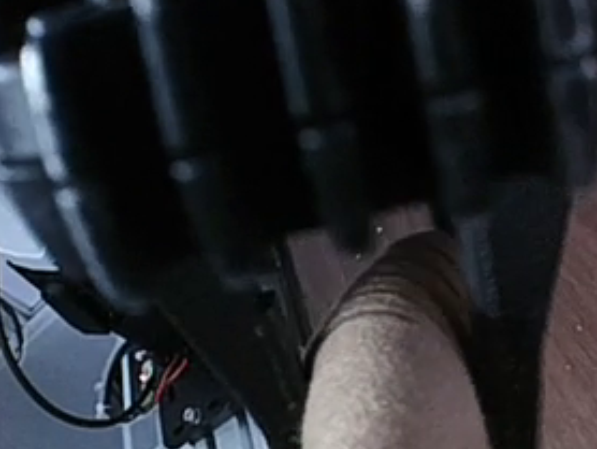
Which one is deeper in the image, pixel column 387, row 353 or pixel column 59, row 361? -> pixel column 59, row 361
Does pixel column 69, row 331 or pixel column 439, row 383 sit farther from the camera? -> pixel column 69, row 331
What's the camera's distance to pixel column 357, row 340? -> 10.4 cm
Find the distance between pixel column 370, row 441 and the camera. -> 8.5 cm
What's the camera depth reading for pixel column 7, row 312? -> 75.9 cm
